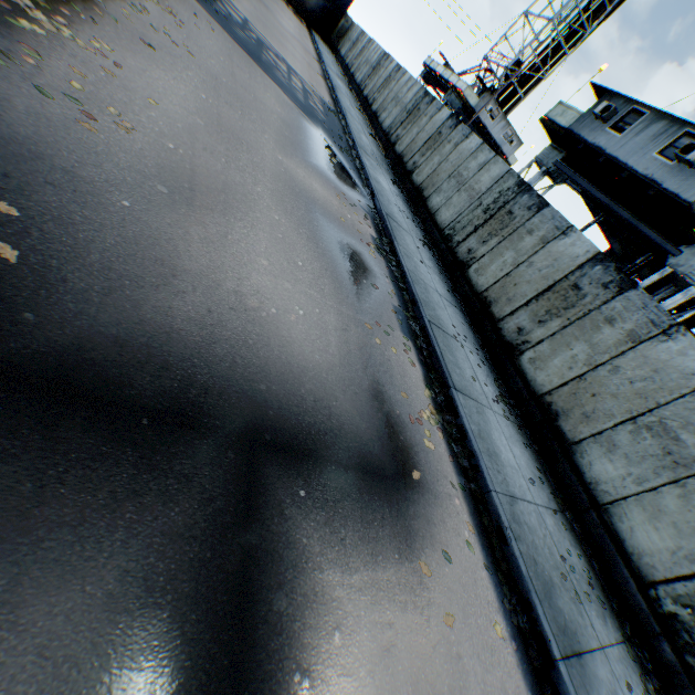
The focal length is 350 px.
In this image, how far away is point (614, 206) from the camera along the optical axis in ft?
44.6

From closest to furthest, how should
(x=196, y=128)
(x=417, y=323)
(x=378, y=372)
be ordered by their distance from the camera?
(x=378, y=372) < (x=196, y=128) < (x=417, y=323)

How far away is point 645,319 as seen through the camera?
711 cm

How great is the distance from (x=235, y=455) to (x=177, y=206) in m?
3.07

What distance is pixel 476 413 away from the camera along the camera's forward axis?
6445mm

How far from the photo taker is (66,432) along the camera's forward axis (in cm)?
214

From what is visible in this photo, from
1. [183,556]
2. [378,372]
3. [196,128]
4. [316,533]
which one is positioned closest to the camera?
[183,556]

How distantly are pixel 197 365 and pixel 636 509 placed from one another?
295 inches

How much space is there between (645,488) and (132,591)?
7698 millimetres

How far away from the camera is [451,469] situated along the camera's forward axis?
5.07m

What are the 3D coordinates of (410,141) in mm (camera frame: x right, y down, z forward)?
(3116, -10182, 17486)

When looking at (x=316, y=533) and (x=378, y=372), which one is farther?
(x=378, y=372)

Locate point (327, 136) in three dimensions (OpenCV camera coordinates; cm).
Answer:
(-70, -741, 1240)

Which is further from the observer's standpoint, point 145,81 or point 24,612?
point 145,81

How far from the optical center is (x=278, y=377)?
3695 mm

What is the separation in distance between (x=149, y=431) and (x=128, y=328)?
35.0 inches

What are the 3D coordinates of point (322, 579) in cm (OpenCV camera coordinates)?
(-20, 179, 273)

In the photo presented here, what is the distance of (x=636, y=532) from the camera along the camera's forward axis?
600cm

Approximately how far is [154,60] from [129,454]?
23.0 ft

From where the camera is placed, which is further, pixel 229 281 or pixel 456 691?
pixel 229 281

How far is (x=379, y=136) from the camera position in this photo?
2047 cm

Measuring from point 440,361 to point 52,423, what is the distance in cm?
582

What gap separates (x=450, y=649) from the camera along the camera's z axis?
320 cm
